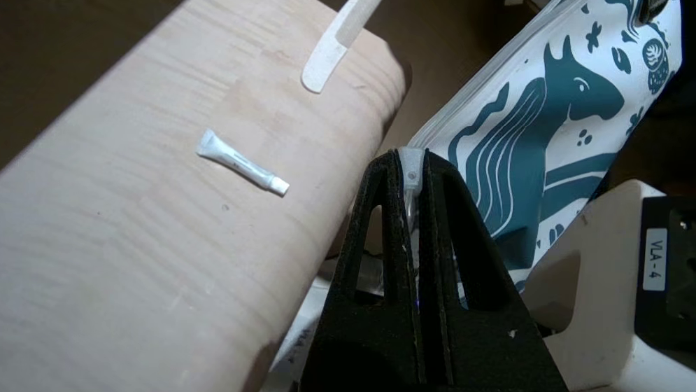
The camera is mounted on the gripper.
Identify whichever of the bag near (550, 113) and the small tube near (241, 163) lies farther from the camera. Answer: small tube
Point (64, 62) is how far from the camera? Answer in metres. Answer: 0.335
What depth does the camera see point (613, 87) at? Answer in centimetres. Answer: 18.5
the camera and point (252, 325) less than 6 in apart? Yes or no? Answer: no
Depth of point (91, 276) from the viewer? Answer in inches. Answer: 11.2
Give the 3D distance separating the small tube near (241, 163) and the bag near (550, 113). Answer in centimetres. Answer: 22.2
